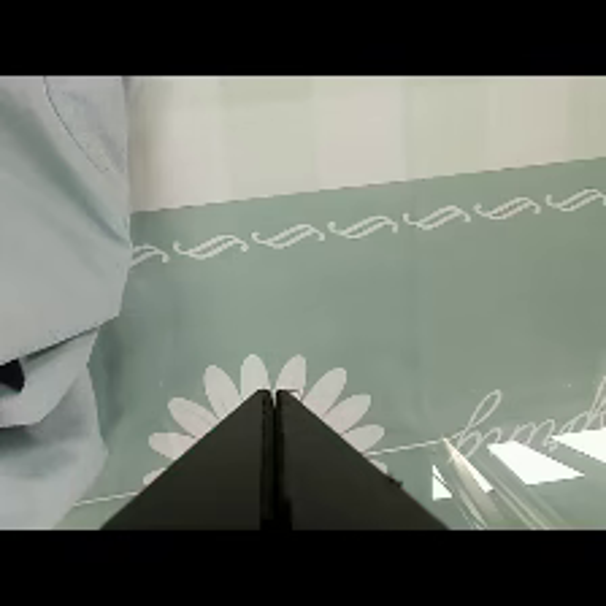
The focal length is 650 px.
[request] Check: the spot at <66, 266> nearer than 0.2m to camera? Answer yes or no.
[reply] No.
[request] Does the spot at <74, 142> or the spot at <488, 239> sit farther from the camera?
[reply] The spot at <488, 239> lies farther out.
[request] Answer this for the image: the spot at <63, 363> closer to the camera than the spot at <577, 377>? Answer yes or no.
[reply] Yes.
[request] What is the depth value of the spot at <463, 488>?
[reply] Maybe 0.349m.
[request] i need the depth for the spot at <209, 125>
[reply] I'd say 0.278m.
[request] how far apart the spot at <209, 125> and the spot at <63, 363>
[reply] Looks like 0.122m.
